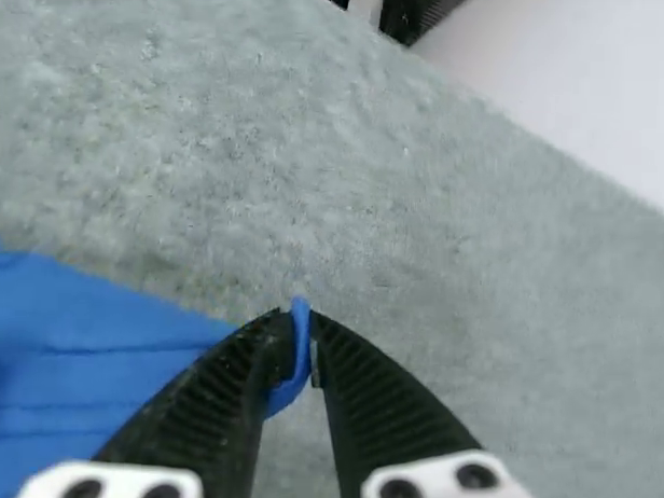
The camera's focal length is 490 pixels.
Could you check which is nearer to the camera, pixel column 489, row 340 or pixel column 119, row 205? Pretty sure it's pixel column 119, row 205.
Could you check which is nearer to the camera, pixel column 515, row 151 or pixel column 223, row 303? Pretty sure it's pixel column 223, row 303.
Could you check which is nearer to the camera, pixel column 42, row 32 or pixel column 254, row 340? Pretty sure it's pixel column 254, row 340.
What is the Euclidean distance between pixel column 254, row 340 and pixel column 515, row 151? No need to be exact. 23 cm or so.
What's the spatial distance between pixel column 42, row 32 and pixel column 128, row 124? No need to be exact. 5 cm
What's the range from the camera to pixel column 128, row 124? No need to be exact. 20 cm, roughly.
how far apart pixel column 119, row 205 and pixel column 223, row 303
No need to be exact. approx 6 cm
